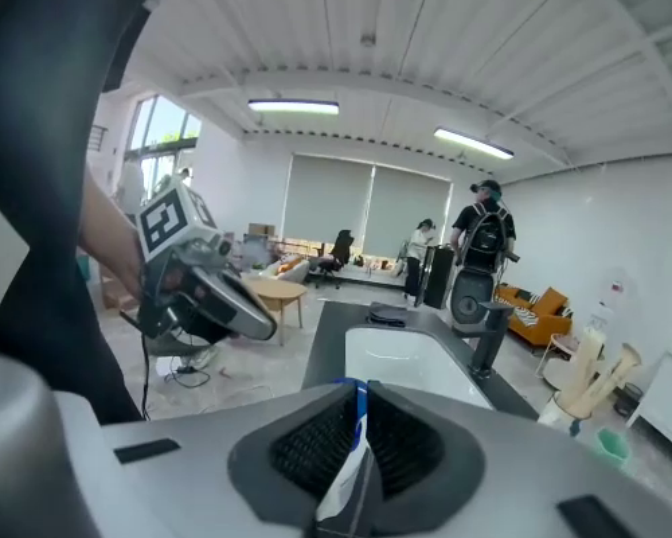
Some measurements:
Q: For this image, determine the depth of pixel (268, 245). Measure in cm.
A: roughly 372.5 centimetres
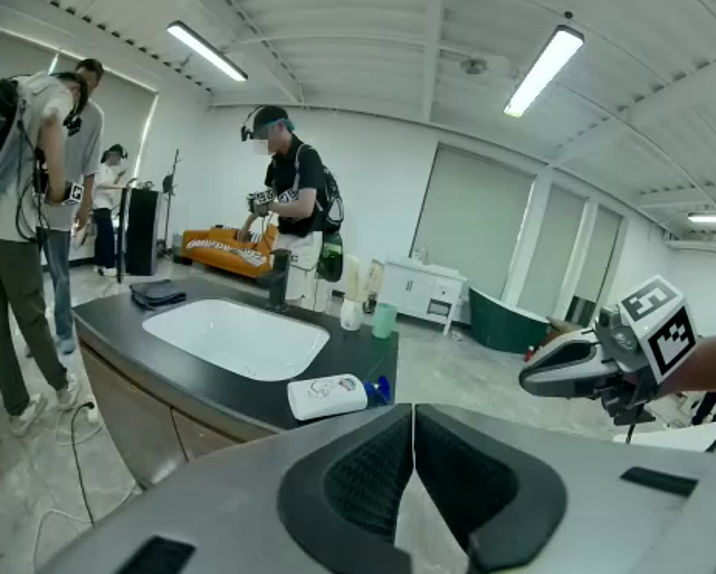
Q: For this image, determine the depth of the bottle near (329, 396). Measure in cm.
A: roughly 34.0 centimetres
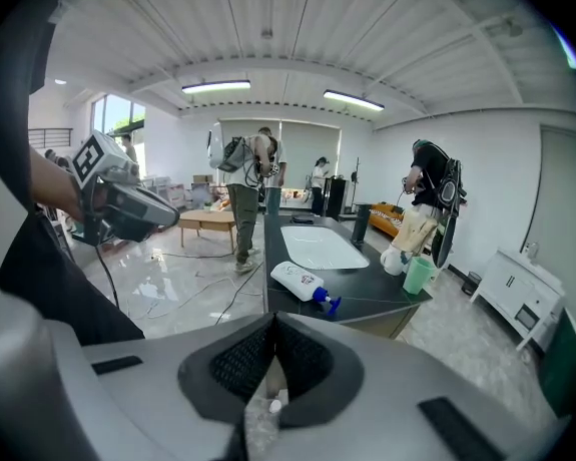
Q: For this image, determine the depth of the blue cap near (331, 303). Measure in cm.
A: roughly 29.2 centimetres
